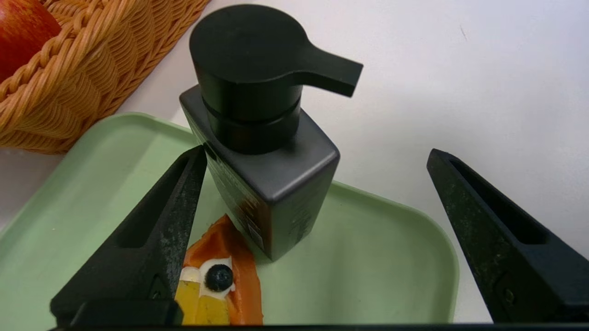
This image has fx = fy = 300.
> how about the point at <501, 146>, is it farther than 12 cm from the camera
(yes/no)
Yes.
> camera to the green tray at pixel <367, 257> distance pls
Its depth is about 18.7 cm.
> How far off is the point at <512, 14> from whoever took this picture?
It's about 28.5 cm away.
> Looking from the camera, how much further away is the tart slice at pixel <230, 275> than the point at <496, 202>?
It's 5.0 cm deeper.
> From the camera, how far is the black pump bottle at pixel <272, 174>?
About 9.6 cm.
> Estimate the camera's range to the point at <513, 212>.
8.4 cm.
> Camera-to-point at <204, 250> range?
15.2 cm or so.
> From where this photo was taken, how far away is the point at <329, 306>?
About 17.5 cm from the camera.
